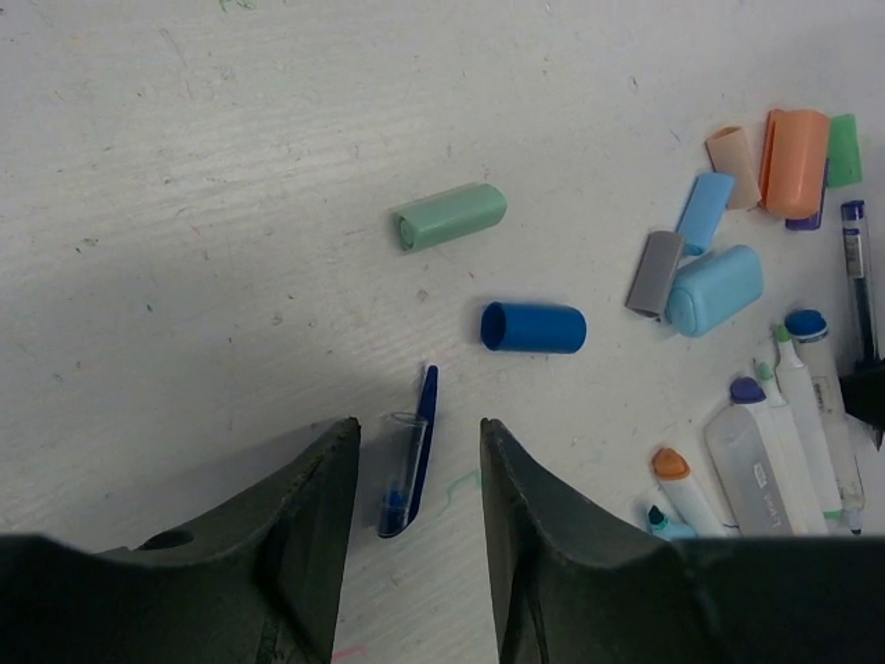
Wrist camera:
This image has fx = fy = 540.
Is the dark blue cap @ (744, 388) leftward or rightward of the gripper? Right, that's it.
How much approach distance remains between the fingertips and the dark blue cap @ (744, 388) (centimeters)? 5.3 centimeters from the fingertips.
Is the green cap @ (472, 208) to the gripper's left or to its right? For the green cap @ (472, 208), it's right.
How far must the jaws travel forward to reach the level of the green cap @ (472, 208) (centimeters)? Looks like 4.7 centimeters.
